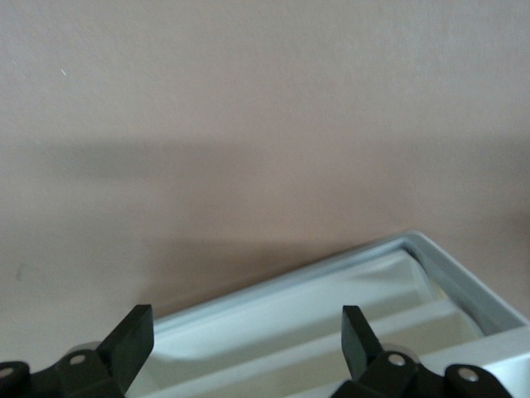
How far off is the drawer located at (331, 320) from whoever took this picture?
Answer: Roughly 273 millimetres.
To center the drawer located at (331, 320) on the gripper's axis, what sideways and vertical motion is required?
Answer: Right 65 millimetres and down 47 millimetres.
